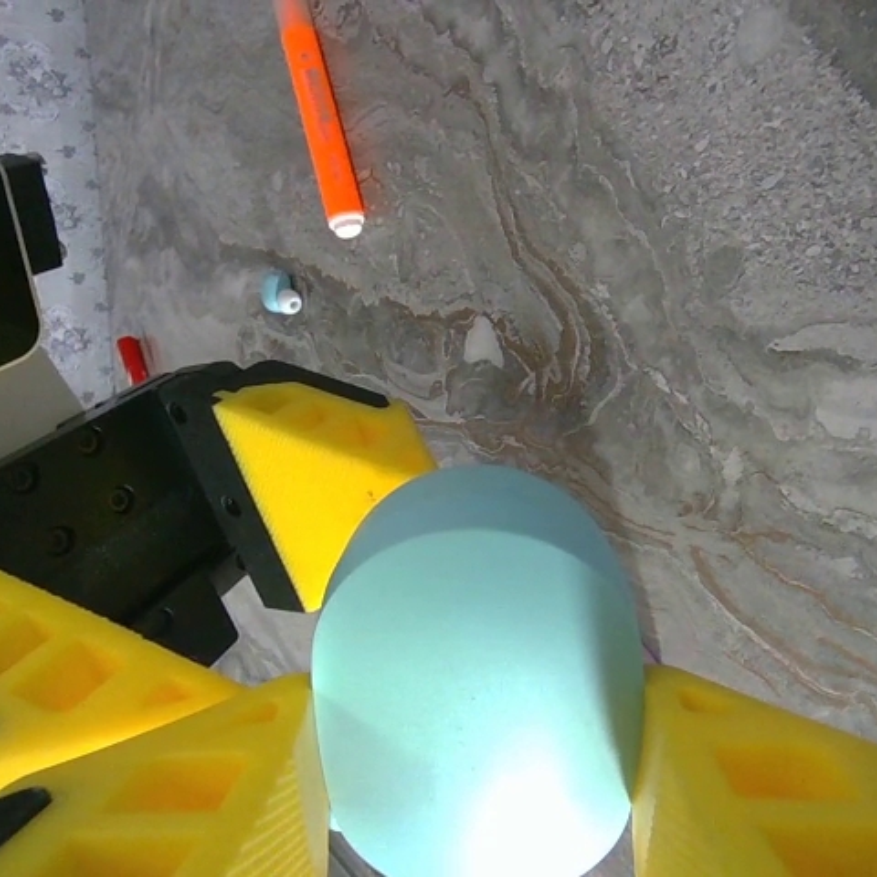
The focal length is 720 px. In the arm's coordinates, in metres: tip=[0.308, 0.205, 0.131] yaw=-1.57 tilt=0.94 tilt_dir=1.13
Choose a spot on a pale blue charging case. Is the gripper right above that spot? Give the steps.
Pale blue charging case: pixel (477, 660)
Spot straight below the gripper: (478, 709)
Error right in the picture ≈ 0.010 m
Error up in the picture ≈ 0.012 m
Picture right, in the arm's axes = (cos(yaw), sin(yaw)) = (cos(-1.57), sin(-1.57)) = (0.001, -1.000)
Picture up, in the arm's axes = (-sin(yaw), cos(yaw)) = (1.000, 0.001)
Move = error right × picture right + error up × picture up = 0.010 × (0.001, -1.000) + 0.012 × (1.000, 0.001) = (0.012, -0.010) m
New position = tip + move = (0.308, 0.205) + (0.012, -0.010) = (0.320, 0.195) m
Length of the move = √(0.012² + (-0.010)²) = 0.016 m
Lined up (within 0.02 m)? 0.016 < 0.02, so yes
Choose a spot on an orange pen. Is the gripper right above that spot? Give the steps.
Orange pen: pixel (318, 119)
Spot straight below the gripper: (478, 709)
Error right in the picture ≈ -0.217 m
Error up in the picture ≈ 0.156 m
Picture right, in the arm's axes = (cos(yaw), sin(yaw)) = (cos(-1.57), sin(-1.57)) = (0.001, -1.000)
Picture up, in the arm's axes = (-sin(yaw), cos(yaw)) = (1.000, 0.001)
Move = error right × picture right + error up × picture up = -0.217 × (0.001, -1.000) + 0.156 × (1.000, 0.001) = (0.156, 0.217) m
New position = tip + move = (0.308, 0.205) + (0.156, 0.217) = (0.464, 0.422) m
Length of the move = √(0.156² + 0.217²) = 0.267 m
Lined up (within 0.02 m)? 0.267 ≥ 0.02, so no
